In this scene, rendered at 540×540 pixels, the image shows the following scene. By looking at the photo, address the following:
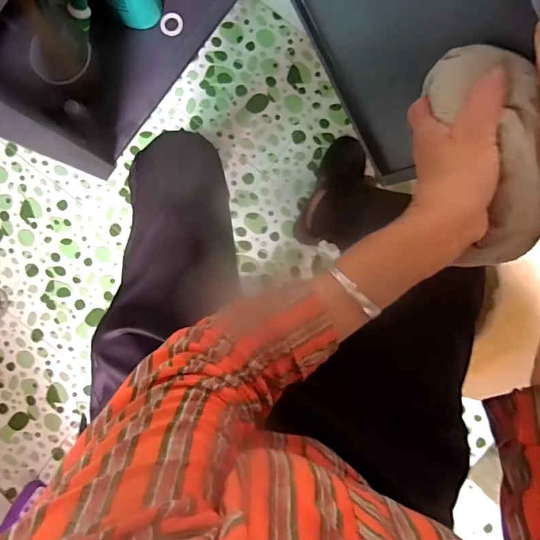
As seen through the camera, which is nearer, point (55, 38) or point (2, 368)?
point (55, 38)

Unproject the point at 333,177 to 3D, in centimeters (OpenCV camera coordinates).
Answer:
(11.9, -18.2, 86.2)

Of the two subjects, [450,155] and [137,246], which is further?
[137,246]

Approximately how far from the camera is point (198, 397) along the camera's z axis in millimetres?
293

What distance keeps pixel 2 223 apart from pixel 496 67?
96.9 cm

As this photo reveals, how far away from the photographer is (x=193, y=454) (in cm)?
24.3

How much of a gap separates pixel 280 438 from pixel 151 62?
1.834 ft

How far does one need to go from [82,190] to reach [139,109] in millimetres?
364

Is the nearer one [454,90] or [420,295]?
[454,90]

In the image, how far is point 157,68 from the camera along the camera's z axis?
0.639 meters

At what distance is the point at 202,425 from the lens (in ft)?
0.875

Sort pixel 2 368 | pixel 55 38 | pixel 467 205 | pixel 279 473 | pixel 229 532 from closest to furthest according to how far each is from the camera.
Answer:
1. pixel 229 532
2. pixel 279 473
3. pixel 467 205
4. pixel 55 38
5. pixel 2 368

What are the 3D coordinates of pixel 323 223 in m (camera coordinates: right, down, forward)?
(0.100, -0.092, 0.863)

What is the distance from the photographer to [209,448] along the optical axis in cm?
25.7

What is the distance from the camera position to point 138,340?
1.411ft

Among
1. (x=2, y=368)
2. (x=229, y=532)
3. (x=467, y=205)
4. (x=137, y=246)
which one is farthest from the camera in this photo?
(x=2, y=368)

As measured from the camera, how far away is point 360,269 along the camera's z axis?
1.127 ft

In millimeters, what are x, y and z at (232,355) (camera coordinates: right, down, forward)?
(-30, 64, 329)

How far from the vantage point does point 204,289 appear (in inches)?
18.50

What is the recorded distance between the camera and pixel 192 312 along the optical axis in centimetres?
45.8

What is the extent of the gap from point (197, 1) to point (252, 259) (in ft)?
1.701

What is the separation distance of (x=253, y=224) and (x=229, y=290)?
48.5 centimetres

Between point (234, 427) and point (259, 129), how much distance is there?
777mm
